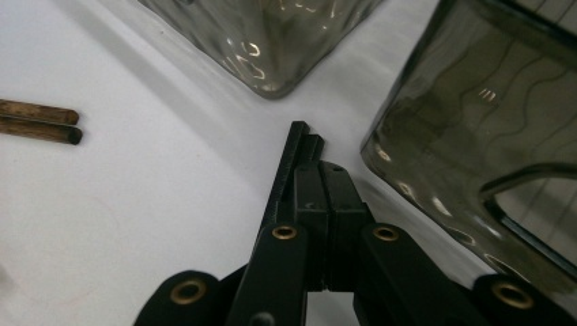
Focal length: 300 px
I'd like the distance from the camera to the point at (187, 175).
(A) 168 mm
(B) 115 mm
B

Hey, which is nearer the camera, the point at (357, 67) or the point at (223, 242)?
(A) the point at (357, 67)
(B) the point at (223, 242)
B

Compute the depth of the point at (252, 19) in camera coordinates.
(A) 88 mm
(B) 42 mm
A

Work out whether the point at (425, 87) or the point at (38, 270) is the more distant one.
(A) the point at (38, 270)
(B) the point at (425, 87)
A

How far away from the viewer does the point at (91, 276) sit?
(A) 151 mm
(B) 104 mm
B

